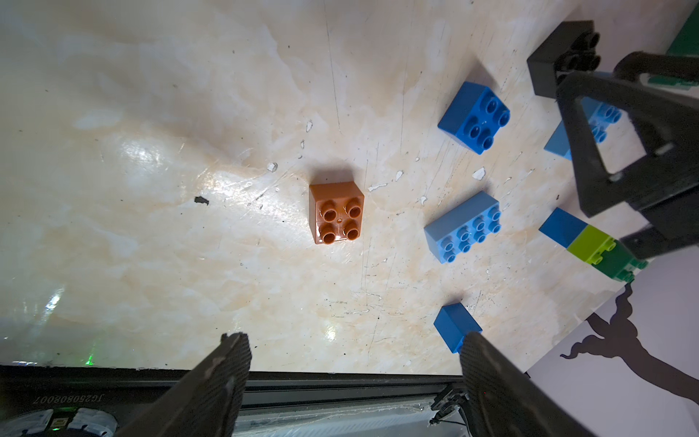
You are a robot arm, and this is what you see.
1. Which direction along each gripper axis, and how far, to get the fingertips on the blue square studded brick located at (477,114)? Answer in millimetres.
right by 78, up by 69, forward by 98
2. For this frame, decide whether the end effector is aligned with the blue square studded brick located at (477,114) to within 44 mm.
no
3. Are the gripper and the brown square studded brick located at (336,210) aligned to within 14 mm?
no
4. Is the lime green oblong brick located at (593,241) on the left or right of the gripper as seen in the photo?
right
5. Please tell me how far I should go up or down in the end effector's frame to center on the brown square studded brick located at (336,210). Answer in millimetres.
up by 22
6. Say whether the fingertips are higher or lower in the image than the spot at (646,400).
higher
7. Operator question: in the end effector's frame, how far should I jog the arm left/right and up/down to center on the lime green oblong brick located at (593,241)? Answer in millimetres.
right by 236, down by 46
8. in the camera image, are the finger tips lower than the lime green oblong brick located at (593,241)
yes
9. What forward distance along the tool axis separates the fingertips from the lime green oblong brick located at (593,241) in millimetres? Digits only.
137
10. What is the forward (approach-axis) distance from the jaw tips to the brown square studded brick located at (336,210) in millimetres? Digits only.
67
